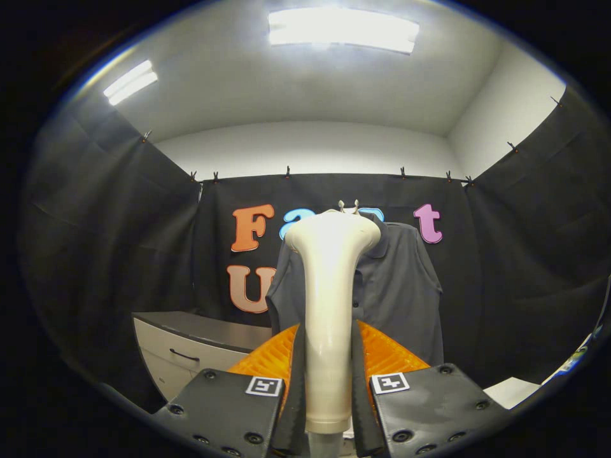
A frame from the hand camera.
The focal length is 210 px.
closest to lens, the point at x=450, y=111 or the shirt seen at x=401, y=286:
The shirt seen at x=401, y=286.
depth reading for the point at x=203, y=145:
8 feet.
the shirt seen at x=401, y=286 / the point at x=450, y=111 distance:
9 feet.
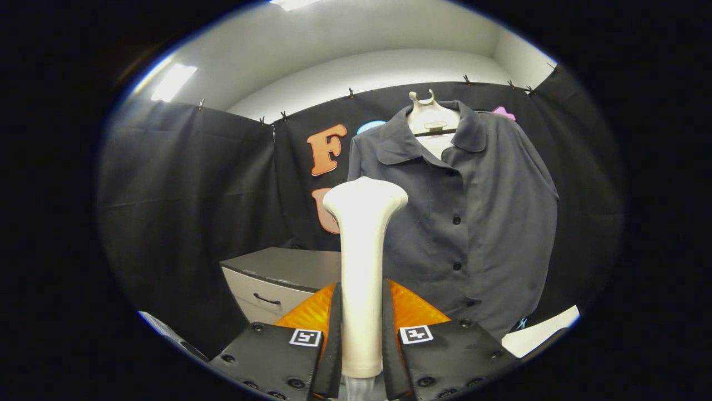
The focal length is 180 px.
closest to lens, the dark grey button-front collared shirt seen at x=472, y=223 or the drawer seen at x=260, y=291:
The dark grey button-front collared shirt.
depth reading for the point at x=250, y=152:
3 feet.
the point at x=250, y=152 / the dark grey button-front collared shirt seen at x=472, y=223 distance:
4 feet.
